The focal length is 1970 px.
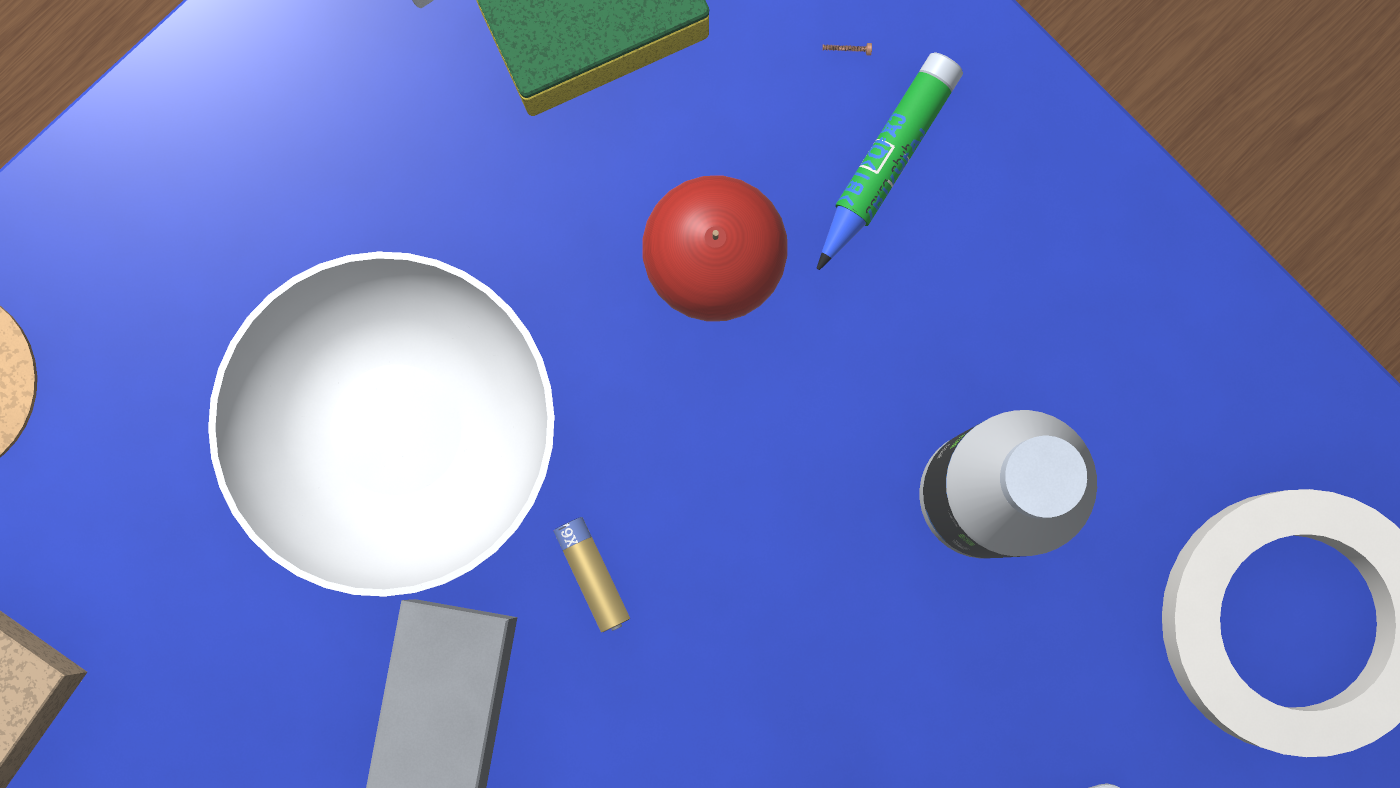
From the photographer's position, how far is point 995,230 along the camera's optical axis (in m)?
0.89

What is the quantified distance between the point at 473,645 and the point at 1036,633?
249 mm

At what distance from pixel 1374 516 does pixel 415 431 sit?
422 mm

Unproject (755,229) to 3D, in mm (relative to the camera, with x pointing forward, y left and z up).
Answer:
(836, -24, 70)

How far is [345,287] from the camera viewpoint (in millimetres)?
862

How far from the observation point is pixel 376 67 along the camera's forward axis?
89.8 centimetres

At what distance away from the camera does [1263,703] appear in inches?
33.37

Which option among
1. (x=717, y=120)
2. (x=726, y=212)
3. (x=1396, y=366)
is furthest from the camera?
(x=1396, y=366)

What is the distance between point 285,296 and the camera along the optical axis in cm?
84.8

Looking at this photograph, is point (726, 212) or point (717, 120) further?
point (717, 120)

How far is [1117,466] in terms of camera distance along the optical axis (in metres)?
0.88

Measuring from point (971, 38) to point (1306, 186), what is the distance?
860 mm

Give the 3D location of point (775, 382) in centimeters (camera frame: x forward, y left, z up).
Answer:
(88.4, -3.4, 0.5)

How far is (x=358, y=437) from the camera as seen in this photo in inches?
34.57

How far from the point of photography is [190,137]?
895mm

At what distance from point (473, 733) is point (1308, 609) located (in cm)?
37.2
